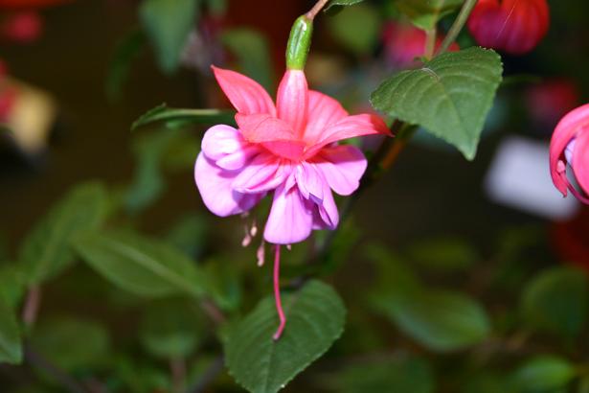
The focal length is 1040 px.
In this image, the depth of the green leaf @ (x=140, y=264) is roughly 338 millimetres.
